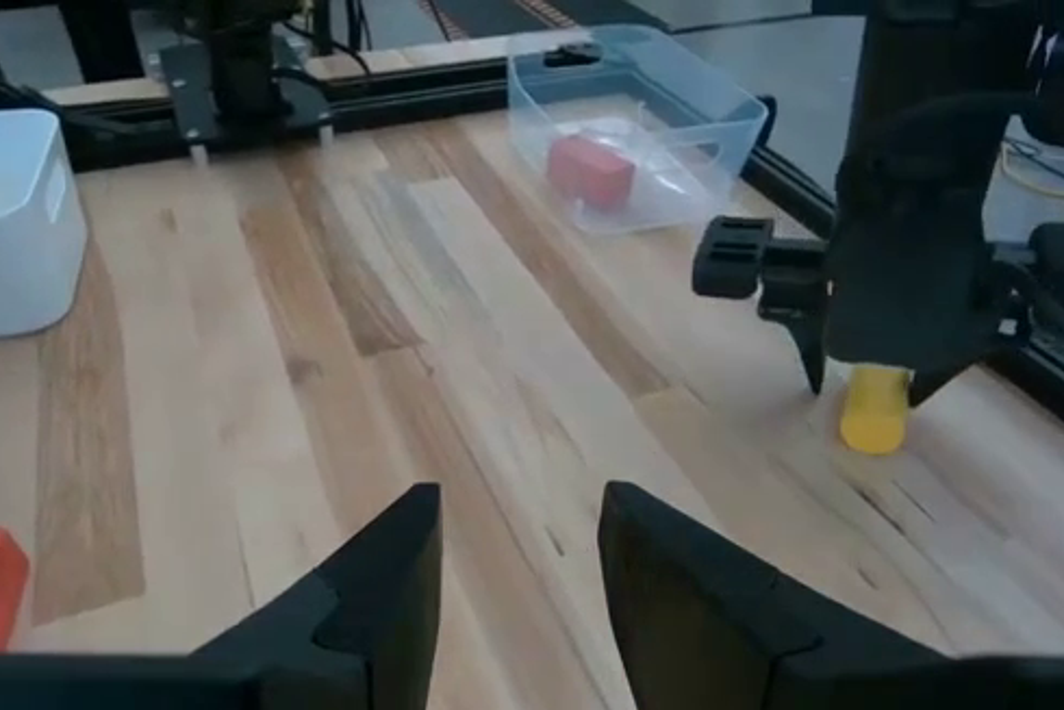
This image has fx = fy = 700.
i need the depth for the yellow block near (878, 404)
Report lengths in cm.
about 36.8 cm
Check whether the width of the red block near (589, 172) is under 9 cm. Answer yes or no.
yes
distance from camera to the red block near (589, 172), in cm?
about 49.3 cm
